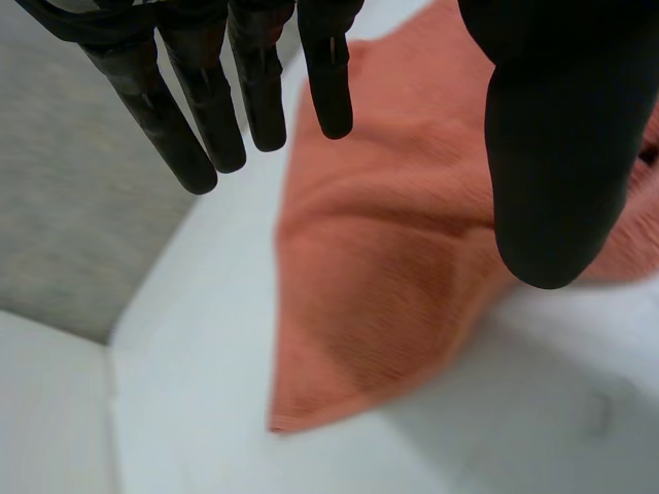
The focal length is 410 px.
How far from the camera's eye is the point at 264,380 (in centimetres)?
27.5

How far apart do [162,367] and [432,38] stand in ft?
1.28

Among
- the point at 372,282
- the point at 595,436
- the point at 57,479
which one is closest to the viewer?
the point at 595,436

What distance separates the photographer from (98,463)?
0.36 metres

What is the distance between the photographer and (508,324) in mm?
179

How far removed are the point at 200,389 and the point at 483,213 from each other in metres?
0.25

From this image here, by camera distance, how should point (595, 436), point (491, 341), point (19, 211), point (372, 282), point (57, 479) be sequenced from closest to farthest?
point (595, 436) → point (491, 341) → point (372, 282) → point (57, 479) → point (19, 211)

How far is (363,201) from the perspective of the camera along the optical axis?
283mm

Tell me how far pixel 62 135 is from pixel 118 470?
0.40 meters

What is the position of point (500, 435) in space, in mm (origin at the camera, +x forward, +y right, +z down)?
(159, 67, 73)

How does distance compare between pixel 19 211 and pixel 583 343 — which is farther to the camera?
pixel 19 211

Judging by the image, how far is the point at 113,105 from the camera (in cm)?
52.7

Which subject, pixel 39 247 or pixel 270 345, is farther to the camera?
pixel 39 247

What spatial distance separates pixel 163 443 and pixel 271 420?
133mm

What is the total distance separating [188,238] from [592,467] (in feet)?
1.63

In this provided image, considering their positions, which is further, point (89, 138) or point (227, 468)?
point (89, 138)

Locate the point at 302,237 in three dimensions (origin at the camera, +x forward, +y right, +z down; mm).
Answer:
(325, -23, -11)

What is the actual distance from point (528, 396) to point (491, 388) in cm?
1.5

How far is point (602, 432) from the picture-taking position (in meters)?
0.14

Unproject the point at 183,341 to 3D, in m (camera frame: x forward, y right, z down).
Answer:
(0.390, -0.142, 0.088)

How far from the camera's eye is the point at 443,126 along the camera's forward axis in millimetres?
266

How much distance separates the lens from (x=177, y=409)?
335 millimetres

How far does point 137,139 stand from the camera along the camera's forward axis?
0.55 m
